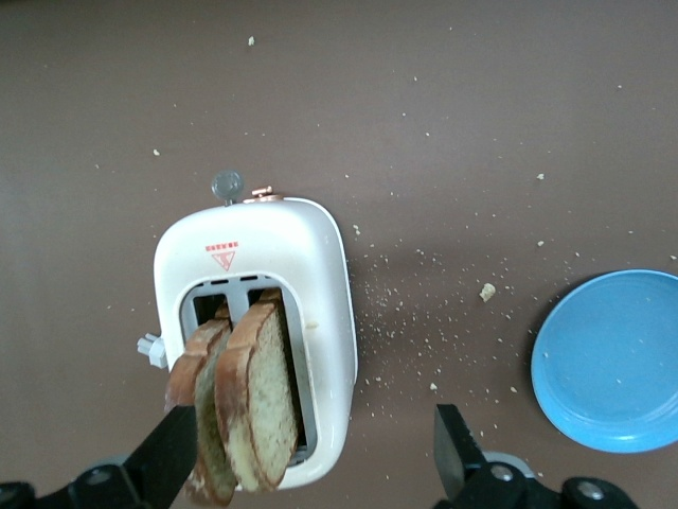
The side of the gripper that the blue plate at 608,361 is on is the right.
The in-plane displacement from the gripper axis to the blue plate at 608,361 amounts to 29.6 cm right and 7.1 cm down.
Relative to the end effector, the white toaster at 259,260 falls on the left.
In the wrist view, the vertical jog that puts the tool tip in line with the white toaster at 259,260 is 5.0 cm up.
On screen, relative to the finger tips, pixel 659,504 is lower.
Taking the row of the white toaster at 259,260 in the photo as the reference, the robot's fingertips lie below it.
